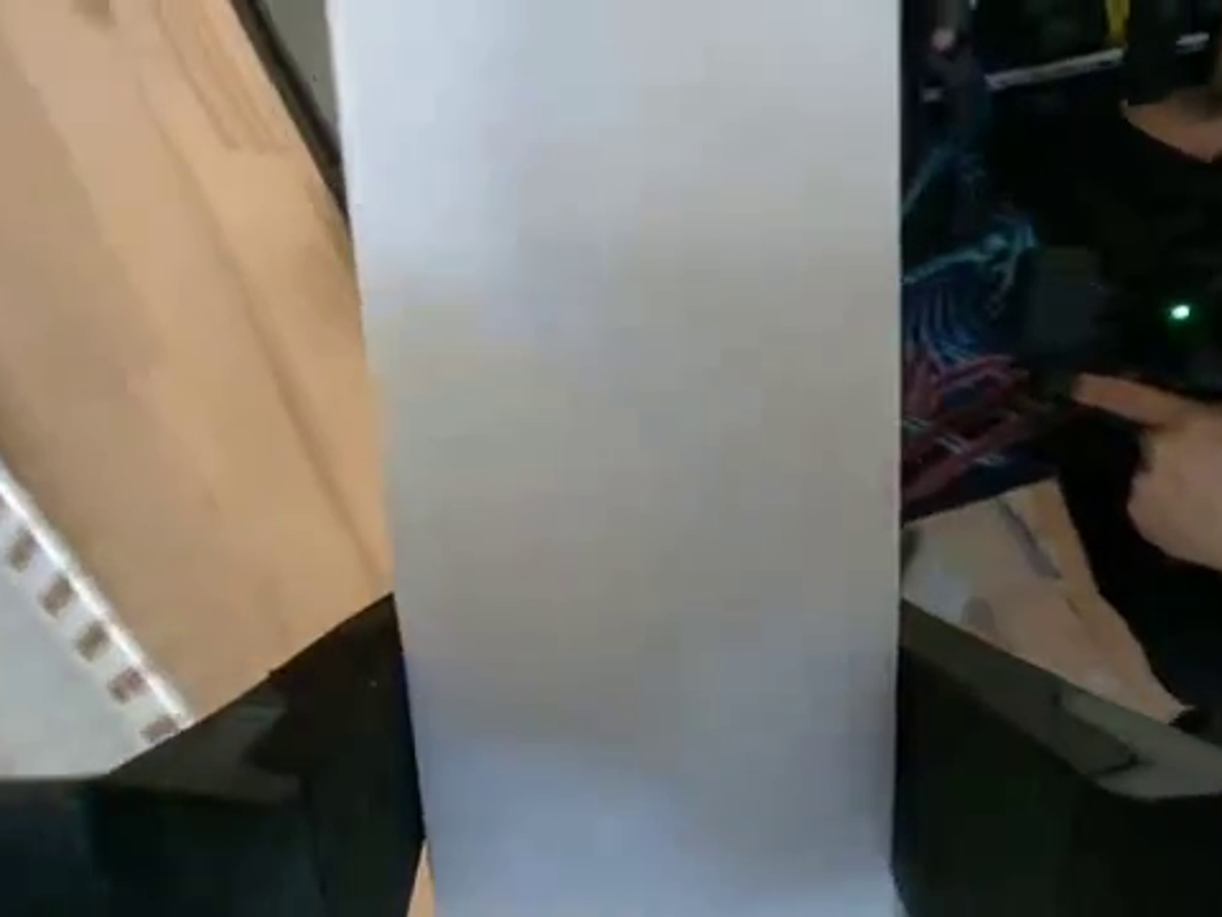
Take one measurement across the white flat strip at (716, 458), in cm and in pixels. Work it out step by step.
True size: about 4.7 cm
Edge pixels: (388, 458), (897, 458)
Size in the image = 897 - 388 = 509 px
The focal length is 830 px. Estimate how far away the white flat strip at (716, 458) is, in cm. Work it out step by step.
Depth = focal length * true size / size in the image = 830 * 4.7 / 509 = 7.7 cm
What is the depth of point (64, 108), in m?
0.317
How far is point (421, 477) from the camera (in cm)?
7.7
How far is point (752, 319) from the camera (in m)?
0.074
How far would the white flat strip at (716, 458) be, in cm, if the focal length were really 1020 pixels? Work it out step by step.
Depth = focal length * true size / size in the image = 1020 * 4.7 / 509 = 9.4 cm
